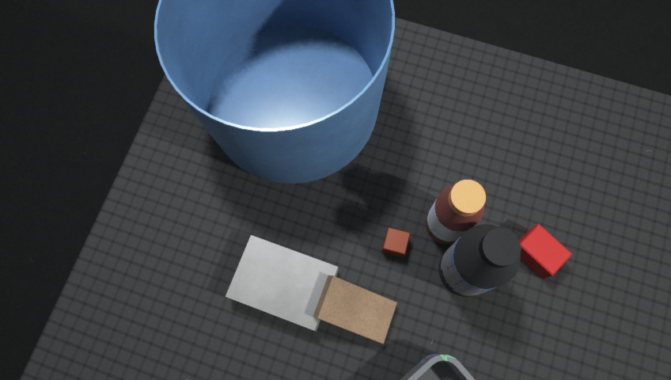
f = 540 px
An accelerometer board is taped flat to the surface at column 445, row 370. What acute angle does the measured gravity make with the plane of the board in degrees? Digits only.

89

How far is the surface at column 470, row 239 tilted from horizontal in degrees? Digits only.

63

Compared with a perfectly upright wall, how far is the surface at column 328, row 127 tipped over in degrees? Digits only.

1

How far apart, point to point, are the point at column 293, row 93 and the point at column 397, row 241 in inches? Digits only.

8.1

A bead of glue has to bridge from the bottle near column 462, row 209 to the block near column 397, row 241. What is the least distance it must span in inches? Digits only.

0.8

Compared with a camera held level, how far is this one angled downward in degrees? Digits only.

74

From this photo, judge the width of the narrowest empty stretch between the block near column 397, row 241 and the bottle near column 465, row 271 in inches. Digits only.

1.5

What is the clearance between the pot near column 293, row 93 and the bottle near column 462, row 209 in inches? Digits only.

3.8

